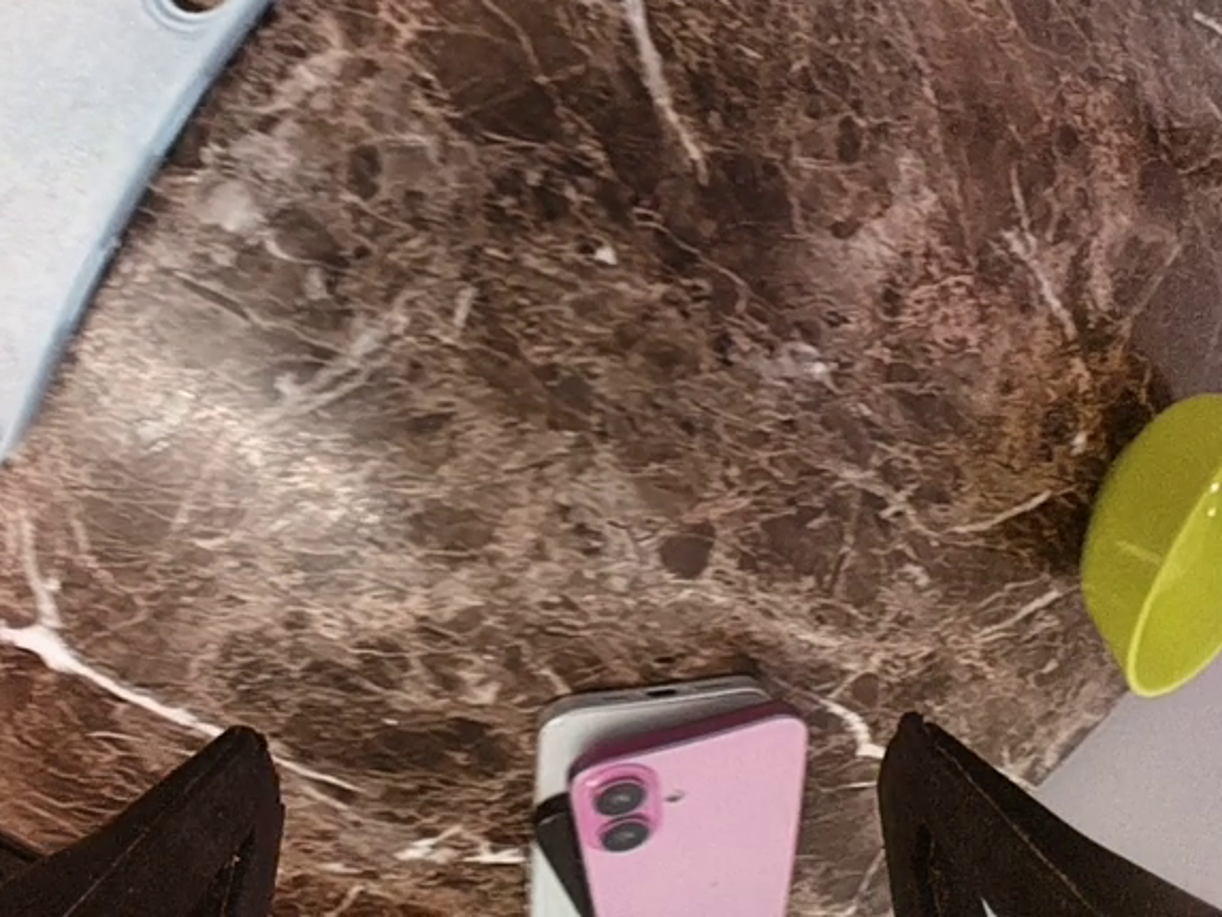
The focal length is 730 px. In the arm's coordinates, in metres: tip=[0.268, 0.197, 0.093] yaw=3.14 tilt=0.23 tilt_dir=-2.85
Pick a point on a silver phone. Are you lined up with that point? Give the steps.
Silver phone: at (583, 724)
Where the gripper would land: (505, 506)
Gap right in the picture ≈ 0.016 m
Gap up in the picture ≈ -0.068 m
Picture right, in the arm's axes = (cos(yaw), sin(yaw)) = (cos(3.14), sin(3.14)) = (-1.000, 0.002)
Picture up, in the arm's axes = (-sin(yaw), cos(yaw)) = (-0.002, -1.000)
Move = gap right × picture right + gap up × picture up = 0.016 × (-1.000, 0.002) + (-0.068) × (-0.002, -1.000) = (-0.016, 0.068) m
New position = tip + move = (0.268, 0.197) + (-0.016, 0.068) = (0.252, 0.265) m
Distance to move = √((-0.016)² + 0.068²) = 0.070 m
Lined up (within 0.02 m)? 0.070 ≥ 0.02, so no
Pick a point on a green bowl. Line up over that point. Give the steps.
Green bowl: at (1161, 527)
Where the gripper would land: (505, 506)
Gap right in the picture ≈ 0.181 m
Gap up in the picture ≈ -0.013 m
Picture right, in the arm's axes = (cos(yaw), sin(yaw)) = (cos(3.14), sin(3.14)) = (-1.000, 0.002)
Picture up, in the arm's axes = (-sin(yaw), cos(yaw)) = (-0.002, -1.000)
Move = gap right × picture right + gap up × picture up = 0.181 × (-1.000, 0.002) + (-0.013) × (-0.002, -1.000) = (-0.181, 0.013) m
New position = tip + move = (0.268, 0.197) + (-0.181, 0.013) = (0.087, 0.210) m
Distance to move = √((-0.181)² + 0.013²) = 0.181 m
Lined up to begin with (within 0.02 m)? 0.181 ≥ 0.02, so no
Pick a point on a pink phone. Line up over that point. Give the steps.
Pink phone: at (687, 811)
Where the gripper would land: (505, 506)
Gap right in the picture ≈ 0.043 m
Gap up in the picture ≈ -0.097 m
Picture right, in the arm's axes = (cos(yaw), sin(yaw)) = (cos(3.14), sin(3.14)) = (-1.000, 0.002)
Picture up, in the arm's axes = (-sin(yaw), cos(yaw)) = (-0.002, -1.000)
Move = gap right × picture right + gap up × picture up = 0.043 × (-1.000, 0.002) + (-0.097) × (-0.002, -1.000) = (-0.043, 0.097) m
New position = tip + move = (0.268, 0.197) + (-0.043, 0.097) = (0.225, 0.294) m
Distance to move = √((-0.043)² + 0.097²) = 0.106 m
Lined up to begin with (within 0.02 m)? 0.106 ≥ 0.02, so no
